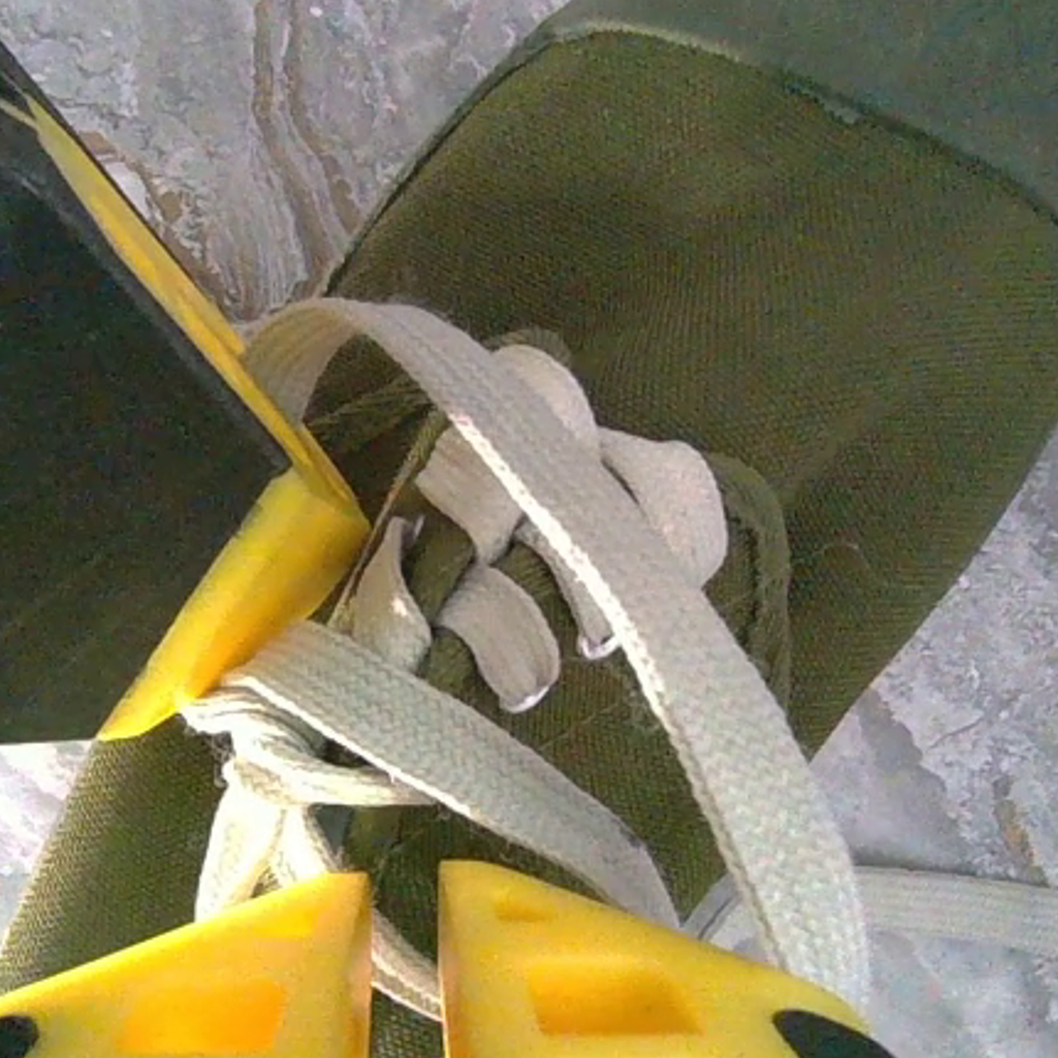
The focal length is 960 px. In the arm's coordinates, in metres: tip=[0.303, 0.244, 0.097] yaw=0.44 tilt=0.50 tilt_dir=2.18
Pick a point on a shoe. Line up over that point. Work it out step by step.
Shoe: pixel (835, 276)
Spot straight below the gripper: (416, 870)
Gap right in the image ~ 0.056 m
Gap up in the image ~ 0.072 m
Image right, in the arm's axes = (cos(yaw), sin(yaw)) = (cos(0.44), sin(0.44)) = (0.905, 0.426)
Image up, in the arm's axes = (-sin(yaw), cos(yaw)) = (-0.426, 0.905)
Move = gap right * image right + gap up * image up = 0.056 * (0.905, 0.426) + 0.072 * (-0.426, 0.905) = (0.020, 0.089) m
Goal = tip + move = (0.303, 0.244) + (0.020, 0.089) = (0.323, 0.333) m
Distance to move = sqrt(0.020**2 + 0.089**2) = 0.091 m
Lined up to begin with (within 0.02 m)? 0.091 >= 0.02, so no
